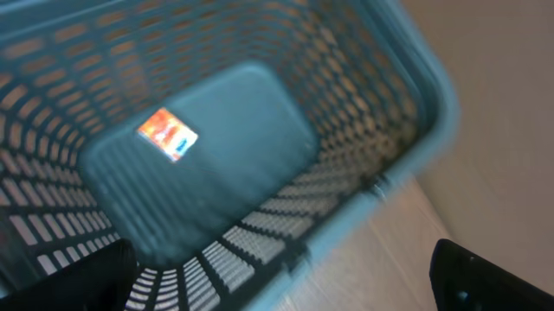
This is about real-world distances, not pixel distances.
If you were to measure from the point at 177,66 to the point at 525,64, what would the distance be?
49.1 cm

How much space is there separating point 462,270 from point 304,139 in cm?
45.6

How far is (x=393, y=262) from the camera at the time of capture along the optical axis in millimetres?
565

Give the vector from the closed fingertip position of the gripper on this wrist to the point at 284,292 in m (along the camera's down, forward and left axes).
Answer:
(0.067, 0.111, -0.005)

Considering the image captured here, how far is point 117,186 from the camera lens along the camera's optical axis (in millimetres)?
415

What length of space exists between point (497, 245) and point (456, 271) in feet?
2.067

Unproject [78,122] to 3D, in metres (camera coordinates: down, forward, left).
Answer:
(-0.044, 0.360, 0.259)

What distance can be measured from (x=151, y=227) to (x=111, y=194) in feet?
0.249

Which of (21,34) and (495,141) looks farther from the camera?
(495,141)

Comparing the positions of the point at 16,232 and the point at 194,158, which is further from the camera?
the point at 194,158

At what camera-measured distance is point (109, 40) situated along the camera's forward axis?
0.943 feet

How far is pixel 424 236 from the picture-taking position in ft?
1.982

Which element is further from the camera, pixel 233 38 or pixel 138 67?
pixel 233 38

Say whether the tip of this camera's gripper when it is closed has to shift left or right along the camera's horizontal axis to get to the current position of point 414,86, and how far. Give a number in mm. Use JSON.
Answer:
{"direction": "right", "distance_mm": 163}

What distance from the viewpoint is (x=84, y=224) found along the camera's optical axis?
309 millimetres

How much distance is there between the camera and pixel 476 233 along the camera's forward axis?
58.0cm

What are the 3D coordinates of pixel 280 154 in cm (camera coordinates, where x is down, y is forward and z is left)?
(-0.4, 50.7, -0.4)

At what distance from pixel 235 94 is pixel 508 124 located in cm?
45.2

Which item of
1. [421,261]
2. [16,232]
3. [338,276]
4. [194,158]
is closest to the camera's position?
[16,232]

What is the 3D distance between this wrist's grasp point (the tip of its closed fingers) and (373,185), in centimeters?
18.7

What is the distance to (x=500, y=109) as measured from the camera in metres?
0.441

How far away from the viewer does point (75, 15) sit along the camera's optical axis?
244 millimetres

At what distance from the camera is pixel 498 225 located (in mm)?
532

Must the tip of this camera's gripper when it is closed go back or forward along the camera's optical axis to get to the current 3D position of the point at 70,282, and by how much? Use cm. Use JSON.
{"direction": "back", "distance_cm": 2.6}

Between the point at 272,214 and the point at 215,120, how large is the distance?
0.206 metres

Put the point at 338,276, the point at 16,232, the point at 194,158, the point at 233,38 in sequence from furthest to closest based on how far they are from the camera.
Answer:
the point at 338,276 > the point at 194,158 > the point at 233,38 > the point at 16,232

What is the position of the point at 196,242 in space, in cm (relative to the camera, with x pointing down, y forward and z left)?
(13.2, 43.0, 12.6)
